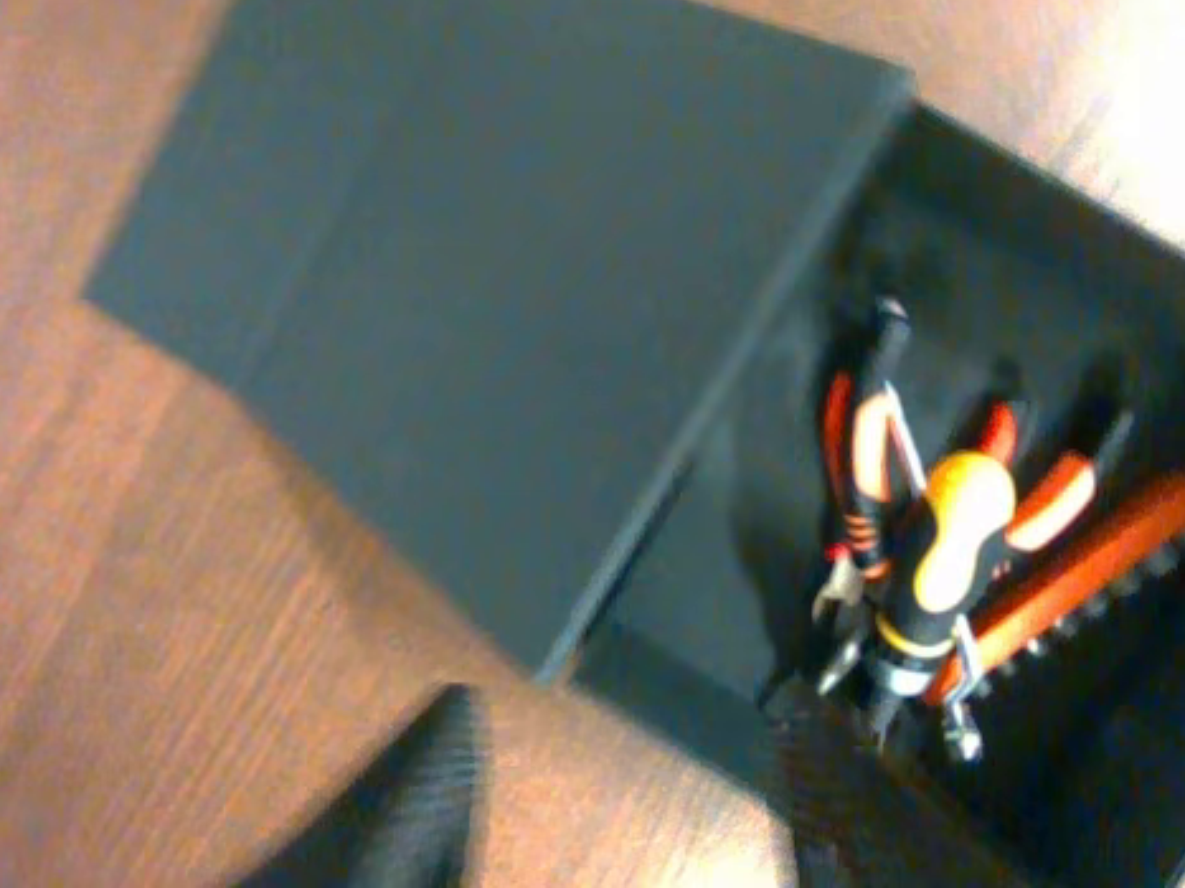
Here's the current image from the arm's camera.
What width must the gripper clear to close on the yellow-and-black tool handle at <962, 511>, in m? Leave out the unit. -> 0.027
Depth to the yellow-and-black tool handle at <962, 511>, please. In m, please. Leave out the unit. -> 0.248
